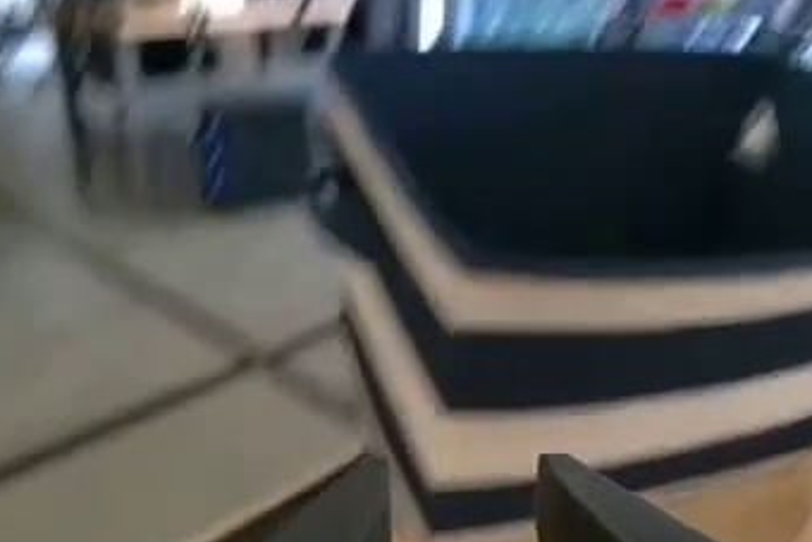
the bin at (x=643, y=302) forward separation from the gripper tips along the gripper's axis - 24.2 centimeters
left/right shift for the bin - right: 9.9 centimeters
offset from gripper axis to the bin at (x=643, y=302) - right: 9.9 centimeters, down: 4.2 centimeters
